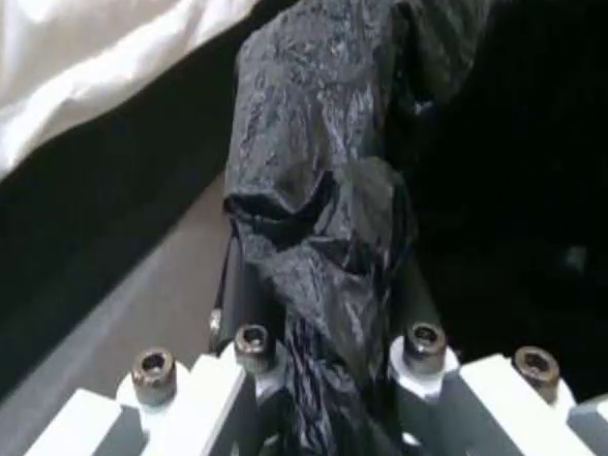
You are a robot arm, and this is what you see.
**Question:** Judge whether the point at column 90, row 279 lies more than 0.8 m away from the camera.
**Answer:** No.

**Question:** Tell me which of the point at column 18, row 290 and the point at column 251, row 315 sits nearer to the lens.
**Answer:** The point at column 251, row 315.

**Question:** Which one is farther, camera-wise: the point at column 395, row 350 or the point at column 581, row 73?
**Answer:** The point at column 581, row 73.

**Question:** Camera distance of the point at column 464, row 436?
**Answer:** 0.086 m.

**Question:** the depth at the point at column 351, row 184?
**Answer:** 0.105 m.

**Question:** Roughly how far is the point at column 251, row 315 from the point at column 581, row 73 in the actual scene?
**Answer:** 0.144 m.

